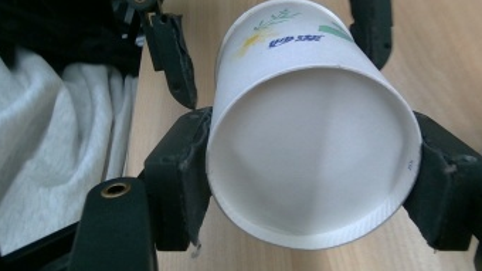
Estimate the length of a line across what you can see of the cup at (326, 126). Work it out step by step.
Physical size ≈ 5.2 cm
Edge pixels: (212, 113), (419, 137)
Size in the image = √((419 - 212)² + (137 - 113)²) = 208 px
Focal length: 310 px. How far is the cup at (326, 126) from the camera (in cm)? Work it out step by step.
Distance from the camera = focal length · physical size / size in the image = 310 · 5.2 / 208 = 7.8 cm
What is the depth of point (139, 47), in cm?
32.9
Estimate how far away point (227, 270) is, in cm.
18.8
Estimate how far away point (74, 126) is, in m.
0.24
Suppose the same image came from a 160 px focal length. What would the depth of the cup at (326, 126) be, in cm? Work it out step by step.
Distance from the camera = focal length · physical size / size in the image = 160 · 5.2 / 208 = 4.0 cm
